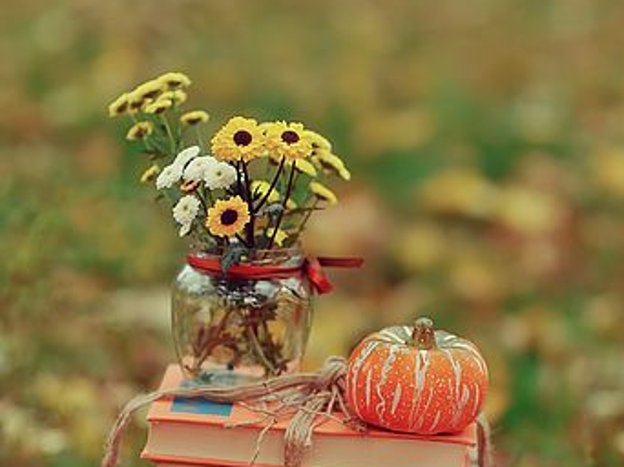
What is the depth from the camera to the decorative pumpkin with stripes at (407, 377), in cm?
200.2
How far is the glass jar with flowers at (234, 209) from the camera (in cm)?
207.8
